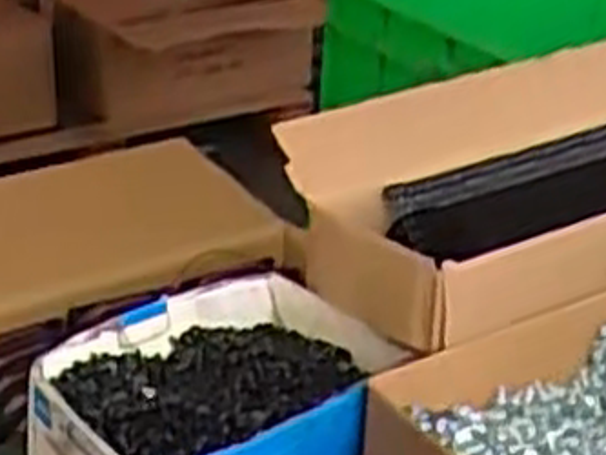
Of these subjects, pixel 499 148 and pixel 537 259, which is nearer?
pixel 537 259

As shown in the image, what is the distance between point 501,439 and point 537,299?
0.07 meters

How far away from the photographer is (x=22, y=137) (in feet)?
7.79

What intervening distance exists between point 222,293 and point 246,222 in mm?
444

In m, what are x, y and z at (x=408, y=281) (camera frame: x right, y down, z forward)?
(0.048, 0.024, 0.596)

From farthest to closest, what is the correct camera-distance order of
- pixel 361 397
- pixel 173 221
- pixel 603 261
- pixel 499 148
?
pixel 173 221 > pixel 499 148 > pixel 603 261 > pixel 361 397

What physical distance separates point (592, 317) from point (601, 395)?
0.04 meters

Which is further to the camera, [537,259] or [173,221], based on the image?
[173,221]

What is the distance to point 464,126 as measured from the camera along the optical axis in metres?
0.72

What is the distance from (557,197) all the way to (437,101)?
0.09 m

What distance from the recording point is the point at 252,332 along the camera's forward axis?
66.9 centimetres

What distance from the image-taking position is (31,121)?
94.53 inches

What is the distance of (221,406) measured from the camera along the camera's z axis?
1.970ft

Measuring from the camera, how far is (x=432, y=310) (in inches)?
23.92

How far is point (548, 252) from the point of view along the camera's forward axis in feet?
2.08

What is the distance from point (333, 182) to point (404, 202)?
0.04 m

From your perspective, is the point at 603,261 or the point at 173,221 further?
the point at 173,221

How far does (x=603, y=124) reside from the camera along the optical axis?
0.78 meters

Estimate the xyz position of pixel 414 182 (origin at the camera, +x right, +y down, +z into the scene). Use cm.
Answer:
(5.9, -2.4, 69.3)

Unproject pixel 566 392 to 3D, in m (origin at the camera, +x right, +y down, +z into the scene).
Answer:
(0.127, 0.079, 0.637)

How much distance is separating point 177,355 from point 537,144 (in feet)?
0.80

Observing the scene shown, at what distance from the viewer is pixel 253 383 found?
0.63m

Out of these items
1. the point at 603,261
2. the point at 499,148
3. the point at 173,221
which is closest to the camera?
the point at 603,261
